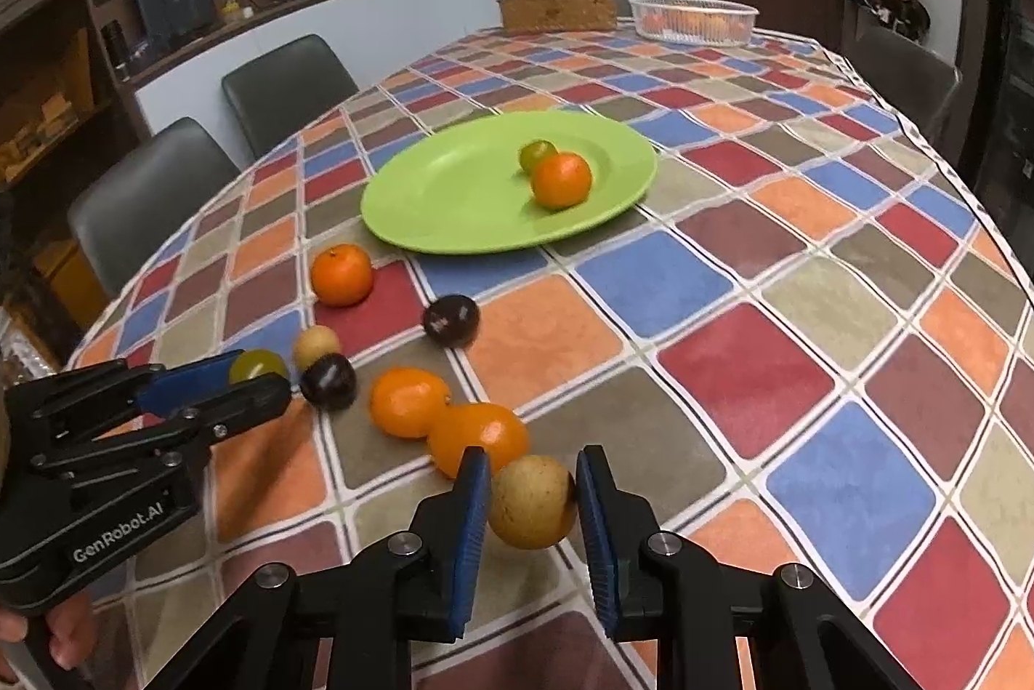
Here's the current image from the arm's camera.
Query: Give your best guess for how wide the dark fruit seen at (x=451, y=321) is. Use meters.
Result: Maybe 0.028m.
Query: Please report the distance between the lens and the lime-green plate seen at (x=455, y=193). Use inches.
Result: Around 12.7in.
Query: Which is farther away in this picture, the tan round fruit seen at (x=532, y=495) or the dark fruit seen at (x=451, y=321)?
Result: The dark fruit.
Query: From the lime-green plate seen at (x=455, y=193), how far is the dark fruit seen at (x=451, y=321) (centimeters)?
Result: Around 15.4cm.
